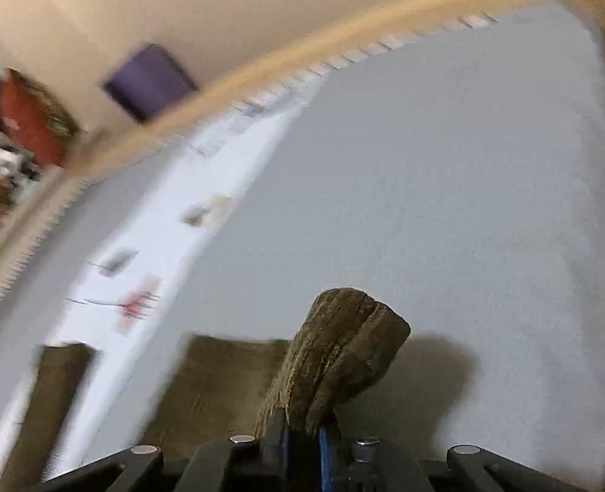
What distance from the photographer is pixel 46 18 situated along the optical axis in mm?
1276

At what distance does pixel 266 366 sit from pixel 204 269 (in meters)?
0.188

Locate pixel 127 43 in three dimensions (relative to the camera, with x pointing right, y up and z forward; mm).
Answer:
(-580, 704, 1344)

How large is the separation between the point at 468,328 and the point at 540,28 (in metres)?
0.347

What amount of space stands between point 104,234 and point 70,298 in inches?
6.31

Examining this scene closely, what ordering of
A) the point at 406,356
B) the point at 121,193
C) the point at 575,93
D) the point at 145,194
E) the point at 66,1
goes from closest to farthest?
the point at 406,356 → the point at 575,93 → the point at 145,194 → the point at 121,193 → the point at 66,1

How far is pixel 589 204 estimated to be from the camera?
20.9cm

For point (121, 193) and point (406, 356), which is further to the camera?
point (121, 193)

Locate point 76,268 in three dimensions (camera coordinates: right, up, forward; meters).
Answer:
(-0.403, -0.030, 0.740)

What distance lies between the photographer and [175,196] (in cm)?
63.4

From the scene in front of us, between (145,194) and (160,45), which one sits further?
(160,45)

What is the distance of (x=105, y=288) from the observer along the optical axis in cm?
56.0

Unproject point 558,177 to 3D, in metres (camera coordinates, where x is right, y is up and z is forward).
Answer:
(0.150, 0.045, 0.236)

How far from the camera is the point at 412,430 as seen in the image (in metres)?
0.183

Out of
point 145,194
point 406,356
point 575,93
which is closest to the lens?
point 406,356

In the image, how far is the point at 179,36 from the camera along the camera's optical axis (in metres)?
1.249

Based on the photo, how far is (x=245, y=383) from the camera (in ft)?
0.828

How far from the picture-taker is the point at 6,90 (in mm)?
1214

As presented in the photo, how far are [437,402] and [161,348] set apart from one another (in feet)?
0.848

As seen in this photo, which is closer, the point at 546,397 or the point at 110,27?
the point at 546,397

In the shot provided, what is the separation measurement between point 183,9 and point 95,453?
1.225 m

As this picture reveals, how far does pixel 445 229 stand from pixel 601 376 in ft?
0.444

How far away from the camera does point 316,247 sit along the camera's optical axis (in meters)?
0.331
